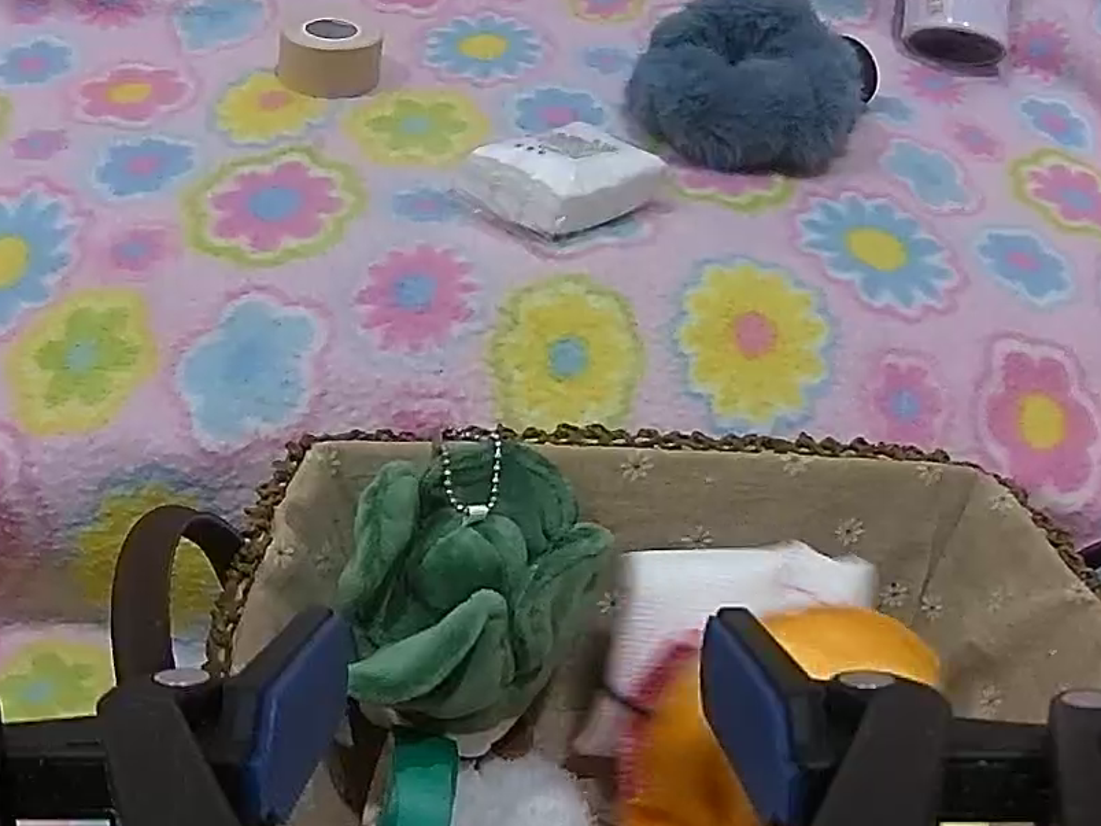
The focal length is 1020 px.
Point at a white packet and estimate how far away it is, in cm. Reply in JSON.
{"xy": [561, 179], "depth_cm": 35.5}
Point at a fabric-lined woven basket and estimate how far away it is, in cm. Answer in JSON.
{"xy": [976, 542], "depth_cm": 30.3}
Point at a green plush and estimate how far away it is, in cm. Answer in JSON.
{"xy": [469, 597], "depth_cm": 25.5}
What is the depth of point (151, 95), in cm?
42.7
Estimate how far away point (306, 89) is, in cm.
44.1
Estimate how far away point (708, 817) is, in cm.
22.7
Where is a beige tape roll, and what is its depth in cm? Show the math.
Position in the image: (328, 59)
Edges: (278, 53), (381, 63)
Apparent size = sqrt((381 - 278)^2 + (63 - 53)^2) = 103 px
Physical size: about 4.7 cm
Depth = focal length * physical size / apparent size = 1020 * 4.7 / 103 = 46.5 cm
